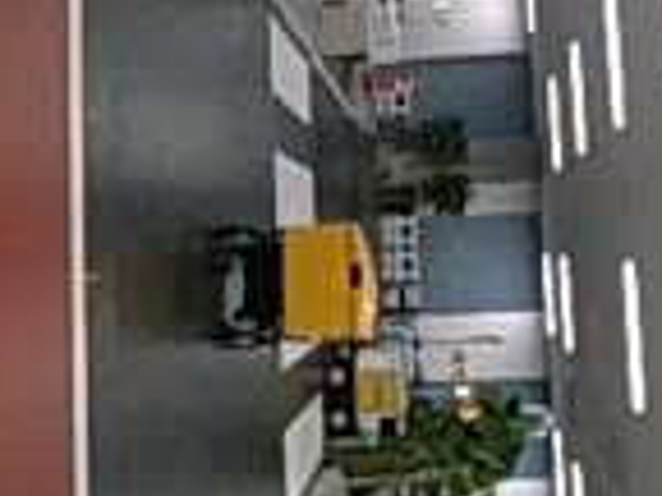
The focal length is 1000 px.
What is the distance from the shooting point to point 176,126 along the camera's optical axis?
14.176 ft

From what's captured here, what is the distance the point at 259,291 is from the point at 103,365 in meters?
1.640

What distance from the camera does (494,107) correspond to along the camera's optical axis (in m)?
11.136

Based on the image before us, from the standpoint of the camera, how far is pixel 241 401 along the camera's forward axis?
18.006ft

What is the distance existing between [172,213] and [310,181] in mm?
4279

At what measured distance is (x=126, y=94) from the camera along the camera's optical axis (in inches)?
140.79

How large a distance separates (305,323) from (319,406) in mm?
3704

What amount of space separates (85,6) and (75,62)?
9.11 inches

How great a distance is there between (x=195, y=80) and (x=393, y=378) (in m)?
4.619

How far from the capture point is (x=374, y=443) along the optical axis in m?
8.682

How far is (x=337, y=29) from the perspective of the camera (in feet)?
27.438

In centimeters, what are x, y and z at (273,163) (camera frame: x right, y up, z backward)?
(-39.6, 58.9, -680.0)

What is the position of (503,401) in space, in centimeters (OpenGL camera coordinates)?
(158.1, -139.7, -942.4)

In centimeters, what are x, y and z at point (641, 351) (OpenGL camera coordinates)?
(246.8, -80.8, -811.5)

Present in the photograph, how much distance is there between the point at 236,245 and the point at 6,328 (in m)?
2.317

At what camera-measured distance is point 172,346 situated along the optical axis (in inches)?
162.45

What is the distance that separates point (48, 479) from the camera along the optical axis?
2.817 metres

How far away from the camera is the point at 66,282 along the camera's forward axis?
2.962m
